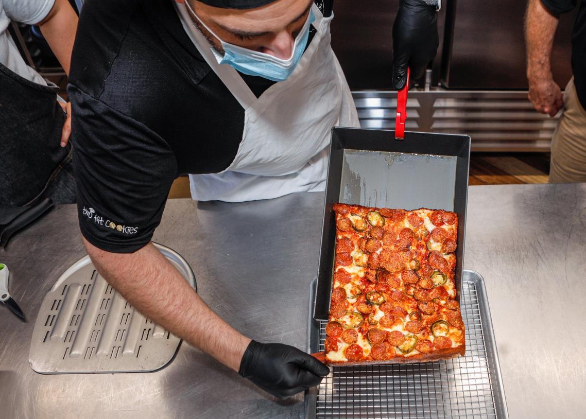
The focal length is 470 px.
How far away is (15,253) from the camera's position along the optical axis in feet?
5.35

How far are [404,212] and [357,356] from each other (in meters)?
0.44

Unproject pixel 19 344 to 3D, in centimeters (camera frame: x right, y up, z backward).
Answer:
(-80, -40, -140)

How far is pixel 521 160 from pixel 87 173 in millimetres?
3083

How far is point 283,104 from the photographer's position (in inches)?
55.6

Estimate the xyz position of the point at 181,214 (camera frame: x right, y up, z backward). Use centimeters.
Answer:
(-40, -2, -170)

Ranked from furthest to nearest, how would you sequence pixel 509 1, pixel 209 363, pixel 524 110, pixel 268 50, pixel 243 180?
pixel 524 110 > pixel 509 1 > pixel 243 180 > pixel 209 363 > pixel 268 50

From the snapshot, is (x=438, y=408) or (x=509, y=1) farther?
(x=509, y=1)

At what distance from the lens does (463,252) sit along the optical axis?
122cm

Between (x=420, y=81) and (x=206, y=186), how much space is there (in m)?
1.76

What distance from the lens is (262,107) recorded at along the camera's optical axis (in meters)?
1.33

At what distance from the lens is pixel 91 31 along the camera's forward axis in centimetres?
106

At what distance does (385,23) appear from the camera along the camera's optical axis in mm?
2618

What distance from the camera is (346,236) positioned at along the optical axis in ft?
4.51

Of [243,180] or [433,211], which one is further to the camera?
[243,180]

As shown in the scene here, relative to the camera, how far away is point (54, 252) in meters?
1.62

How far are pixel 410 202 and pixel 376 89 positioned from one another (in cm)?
170

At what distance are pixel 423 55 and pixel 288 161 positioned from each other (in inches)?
21.2

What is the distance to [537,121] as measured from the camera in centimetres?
302

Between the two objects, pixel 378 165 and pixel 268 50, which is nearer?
pixel 268 50

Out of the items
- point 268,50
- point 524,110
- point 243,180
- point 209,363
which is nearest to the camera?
point 268,50

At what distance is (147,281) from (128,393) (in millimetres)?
349

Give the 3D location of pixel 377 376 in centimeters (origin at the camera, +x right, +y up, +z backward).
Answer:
(22, -44, -123)
